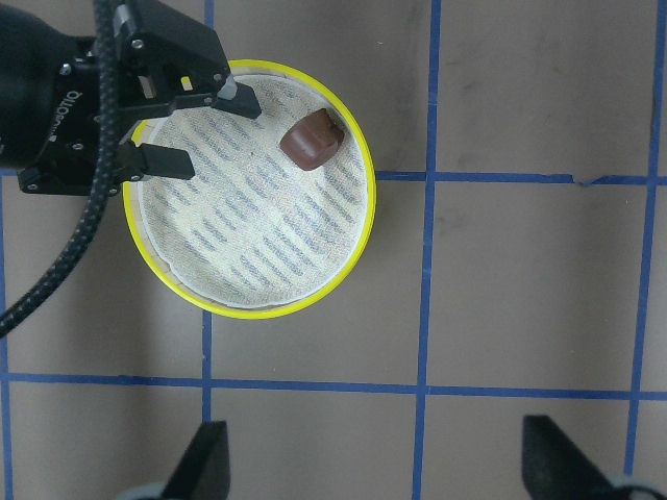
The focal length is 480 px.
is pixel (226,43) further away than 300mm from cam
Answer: yes
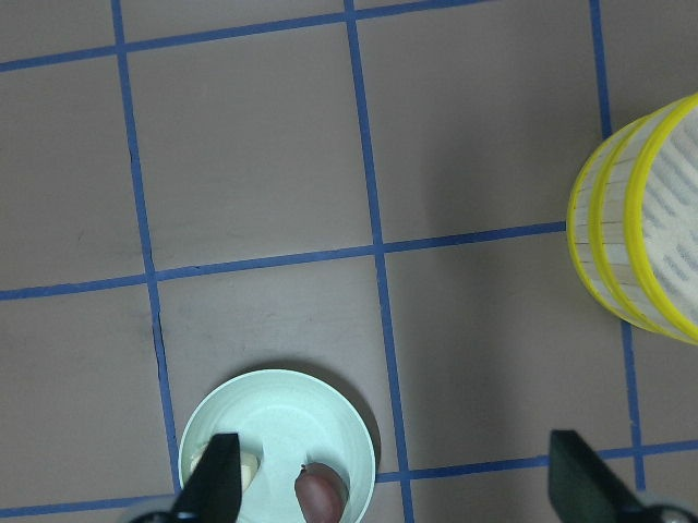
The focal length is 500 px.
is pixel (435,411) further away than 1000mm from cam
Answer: no
